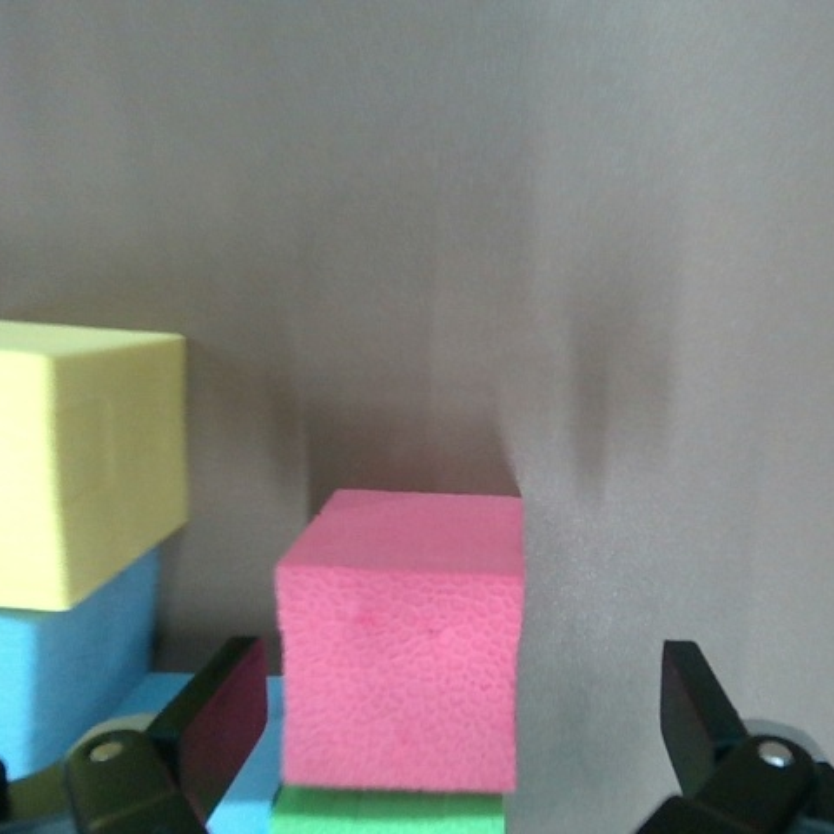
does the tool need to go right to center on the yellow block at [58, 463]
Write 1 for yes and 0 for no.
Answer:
0
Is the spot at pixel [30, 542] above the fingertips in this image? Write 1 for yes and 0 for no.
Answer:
1
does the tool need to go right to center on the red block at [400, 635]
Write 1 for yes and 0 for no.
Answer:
0
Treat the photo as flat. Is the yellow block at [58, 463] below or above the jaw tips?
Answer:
above
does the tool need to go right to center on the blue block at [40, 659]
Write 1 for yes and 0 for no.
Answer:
0
